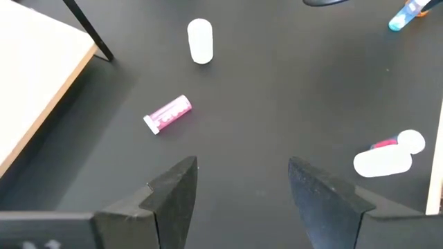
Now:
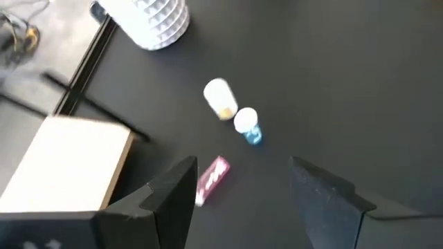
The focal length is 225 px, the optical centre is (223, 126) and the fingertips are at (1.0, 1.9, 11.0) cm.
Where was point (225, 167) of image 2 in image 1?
[186, 107]
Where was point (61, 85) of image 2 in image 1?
out of view
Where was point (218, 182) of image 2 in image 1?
[177, 117]
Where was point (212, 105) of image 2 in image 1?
[192, 43]
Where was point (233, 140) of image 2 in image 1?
[201, 84]
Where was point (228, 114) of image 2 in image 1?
[202, 59]
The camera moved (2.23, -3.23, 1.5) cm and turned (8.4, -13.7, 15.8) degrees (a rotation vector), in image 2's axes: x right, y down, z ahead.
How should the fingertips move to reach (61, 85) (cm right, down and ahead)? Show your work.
In image 1: out of view, so can't triangulate
Depth ≈ 22.6 cm
Right of the camera ≈ -16.5 cm
Down from the camera ≈ -4.2 cm
From the fingertips = (right, down, depth) - fingertips = (-16.5, -4.2, 22.6) - (1.0, 1.9, 11.0) = (-17.5, -6.1, 11.6) cm
Is that point where the fingertips would close? no
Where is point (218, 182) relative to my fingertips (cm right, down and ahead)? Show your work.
In image 1: (177, 117)
Lens distortion: small
Corrected for the turn = (177, 117) rotated by (-8.4, 13.7, -15.8) degrees = (235, 155)
Disparity in y = 155 - 182 = -27 px
Pixels from centre = 155 - 126 = 29 px
Depth = (focal length × move down - pixels from centre × move ahead) / disparity = (225 × (-3.23) - 29 × 1.5) / (-27) = (-726.75 - 43.5) / (-27) = -770.25 / (-27) = 28.5 cm
Right of the camera = (x - centre x) × depth / focal length = (218 - 223) × 28.5 / 225 = -0.6 cm
Down from the camera = (y - centre y) × depth / focal length = (182 - 126) × 28.5 / 225 = 7.1 cm
From the fingertips = (right, down, depth) - fingertips = (-0.6, 7.1, 28.5) - (1.0, 1.9, 11.0) = (-1.6, 5.2, 17.5) cm
Is that point where the fingertips would close? no
